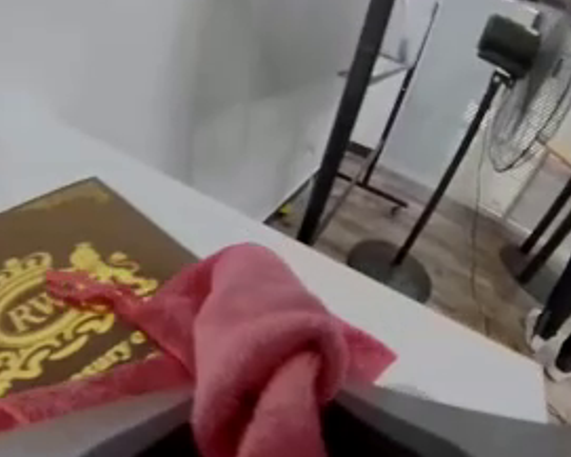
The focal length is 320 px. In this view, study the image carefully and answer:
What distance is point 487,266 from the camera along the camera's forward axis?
1.711m

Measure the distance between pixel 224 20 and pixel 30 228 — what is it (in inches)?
23.10

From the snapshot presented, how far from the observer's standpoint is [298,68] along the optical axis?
97.3cm

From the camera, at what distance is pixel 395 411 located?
0.262ft

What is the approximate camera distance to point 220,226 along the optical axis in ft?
0.835

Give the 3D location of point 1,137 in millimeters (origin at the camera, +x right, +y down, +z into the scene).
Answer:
(-322, -105, 274)

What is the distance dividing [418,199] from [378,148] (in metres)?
0.682

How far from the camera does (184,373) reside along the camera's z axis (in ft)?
0.383

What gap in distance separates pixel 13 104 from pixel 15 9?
0.109 metres

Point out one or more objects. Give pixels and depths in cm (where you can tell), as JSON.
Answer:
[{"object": "red cloth", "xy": [260, 407]}, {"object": "book", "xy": [7, 312], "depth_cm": 10.4}]

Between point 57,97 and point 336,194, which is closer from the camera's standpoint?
point 57,97

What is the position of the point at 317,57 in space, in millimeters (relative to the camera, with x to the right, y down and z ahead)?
(122, -616, 1070)

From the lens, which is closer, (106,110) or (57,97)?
(57,97)

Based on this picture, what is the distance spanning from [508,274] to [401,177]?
967mm

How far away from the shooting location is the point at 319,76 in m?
1.177

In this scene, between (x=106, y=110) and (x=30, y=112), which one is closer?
(x=30, y=112)

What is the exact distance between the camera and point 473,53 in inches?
68.38

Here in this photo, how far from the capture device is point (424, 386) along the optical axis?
18.4 centimetres
